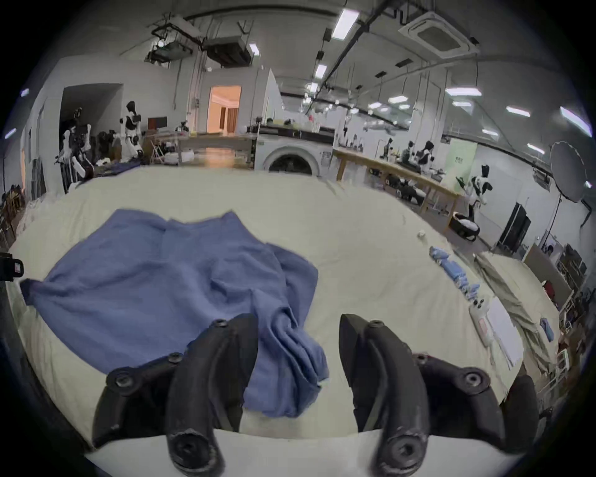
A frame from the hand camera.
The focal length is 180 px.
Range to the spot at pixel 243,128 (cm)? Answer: about 504 cm
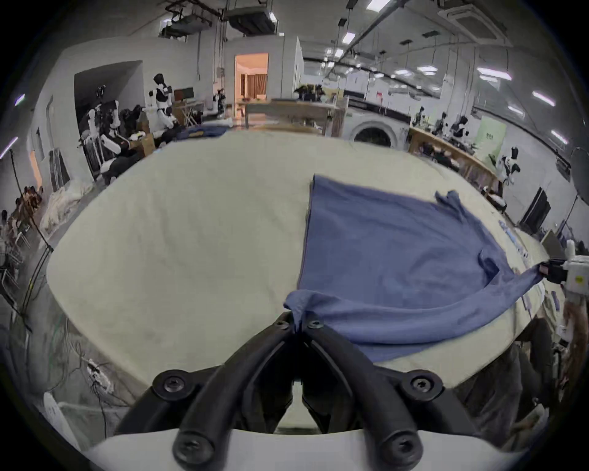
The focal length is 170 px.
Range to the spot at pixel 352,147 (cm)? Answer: about 75 cm
